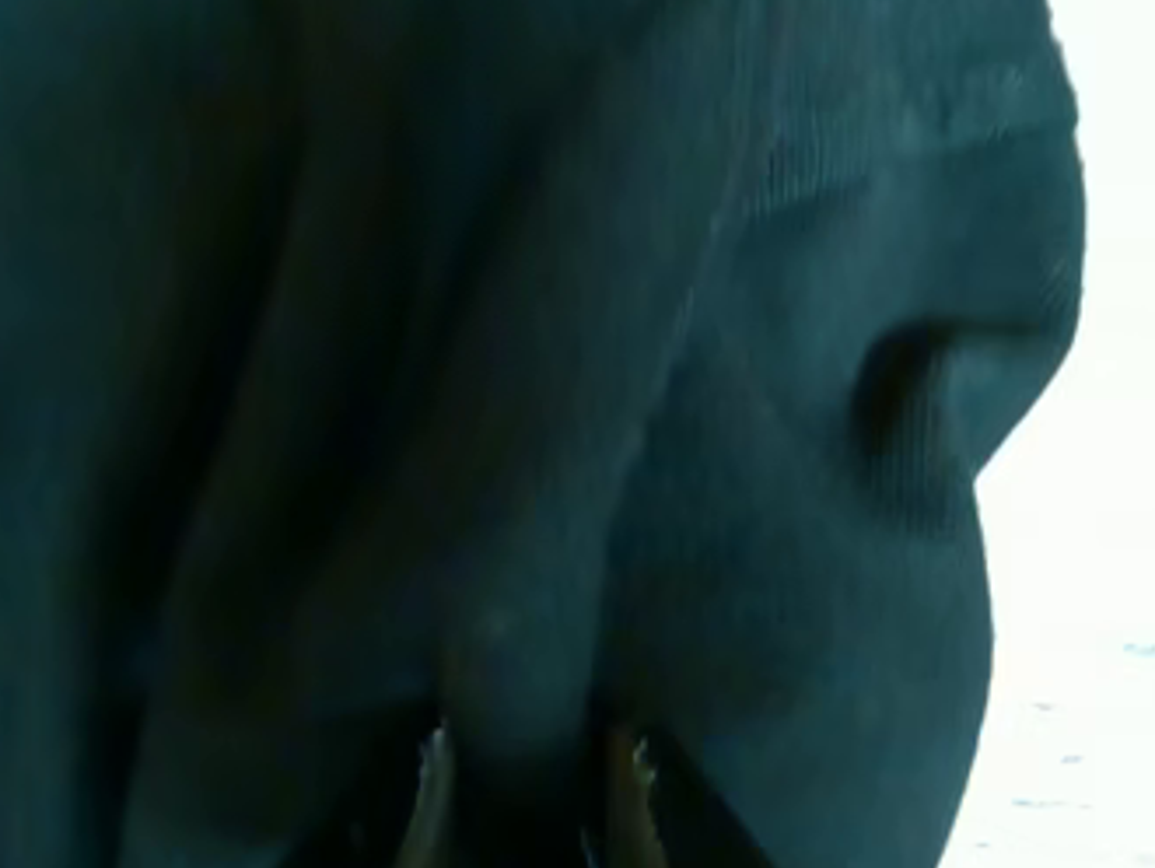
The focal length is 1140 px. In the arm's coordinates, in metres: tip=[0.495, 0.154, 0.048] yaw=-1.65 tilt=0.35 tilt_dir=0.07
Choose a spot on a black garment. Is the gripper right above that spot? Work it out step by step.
Black garment: at (250, 194)
Spot straight below the gripper: (540, 671)
Offset right in the picture: about -0.035 m
Offset up in the picture: about 0.048 m
Picture right, in the arm's axes = (cos(yaw), sin(yaw)) = (cos(-1.65), sin(-1.65)) = (-0.079, -0.997)
Picture up, in the arm's axes = (-sin(yaw), cos(yaw)) = (0.997, -0.079)
Move = offset right * picture right + offset up * picture up = -0.035 * (-0.079, -0.997) + 0.048 * (0.997, -0.079) = (0.051, 0.031) m
New position = tip + move = (0.495, 0.154) + (0.051, 0.031) = (0.546, 0.185) m
Length of the move = sqrt(0.051^2 + 0.031^2) = 0.060 m
Lined up (within 0.02 m)? 0.060 >= 0.02, so no
